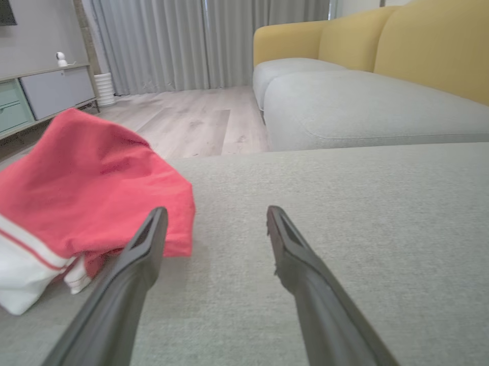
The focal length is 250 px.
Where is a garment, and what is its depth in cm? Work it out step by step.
Position in the image: (56, 217)
Endpoints: (26, 155), (74, 292)
Size in pixels = √((74 - 26)² + (292 - 155)²) = 145 px
Physical size ≈ 11.8 cm
Distance from the camera = focal length · physical size / size in pixels = 250 · 11.8 / 145 = 20.3 cm
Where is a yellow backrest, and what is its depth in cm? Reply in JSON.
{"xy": [461, 44], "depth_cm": 78.8}
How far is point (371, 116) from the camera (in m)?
0.611
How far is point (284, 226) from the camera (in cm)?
9.3
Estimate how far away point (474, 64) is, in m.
0.742
